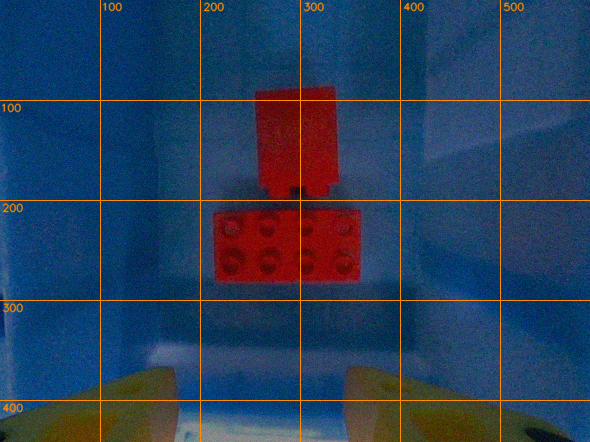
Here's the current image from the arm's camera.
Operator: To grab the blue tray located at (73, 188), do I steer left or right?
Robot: left
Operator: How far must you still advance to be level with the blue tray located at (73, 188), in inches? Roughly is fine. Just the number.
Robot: 2
